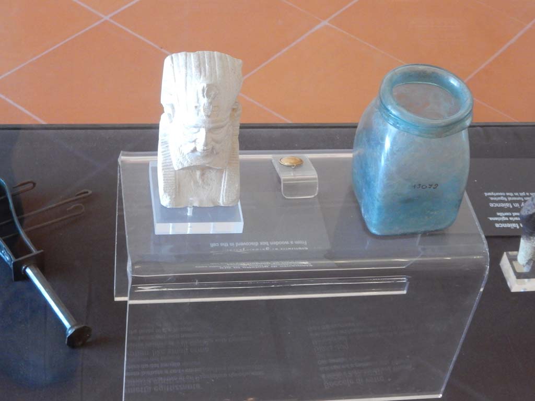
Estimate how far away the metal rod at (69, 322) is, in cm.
88.4
